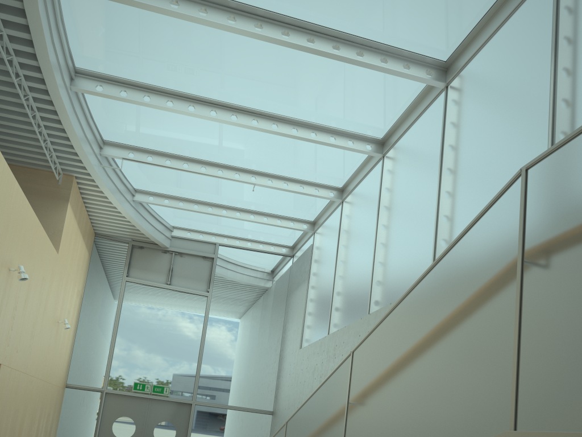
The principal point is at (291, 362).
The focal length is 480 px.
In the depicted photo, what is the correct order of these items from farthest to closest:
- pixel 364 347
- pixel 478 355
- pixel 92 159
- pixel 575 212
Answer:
pixel 92 159
pixel 364 347
pixel 478 355
pixel 575 212

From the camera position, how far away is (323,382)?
12.2 ft

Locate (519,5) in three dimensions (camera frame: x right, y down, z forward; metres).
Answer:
(2.22, -3.48, 4.70)

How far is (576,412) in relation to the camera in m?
1.45

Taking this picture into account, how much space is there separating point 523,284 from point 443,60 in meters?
5.31

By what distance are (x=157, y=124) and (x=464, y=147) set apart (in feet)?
15.4

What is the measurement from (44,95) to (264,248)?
259 inches

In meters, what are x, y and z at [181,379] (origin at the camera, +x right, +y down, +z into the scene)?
(-2.57, 0.39, 11.28)

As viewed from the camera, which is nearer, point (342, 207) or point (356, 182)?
point (356, 182)

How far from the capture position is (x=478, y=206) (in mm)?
4854

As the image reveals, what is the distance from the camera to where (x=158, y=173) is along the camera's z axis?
903 centimetres

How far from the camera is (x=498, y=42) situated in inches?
196

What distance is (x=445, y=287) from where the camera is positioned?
7.41 ft

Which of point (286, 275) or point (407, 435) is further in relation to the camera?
point (286, 275)

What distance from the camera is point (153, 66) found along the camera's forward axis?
6174 millimetres

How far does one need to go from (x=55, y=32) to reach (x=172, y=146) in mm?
2696

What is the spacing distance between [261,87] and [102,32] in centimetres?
199

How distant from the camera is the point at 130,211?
31.9ft

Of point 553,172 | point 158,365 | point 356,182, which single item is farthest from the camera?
point 158,365

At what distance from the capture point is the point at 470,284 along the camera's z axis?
2.07 meters

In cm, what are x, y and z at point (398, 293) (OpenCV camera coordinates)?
(139, -90, 628)

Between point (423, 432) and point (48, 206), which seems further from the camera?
point (48, 206)

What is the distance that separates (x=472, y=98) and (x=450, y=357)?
4.44 metres
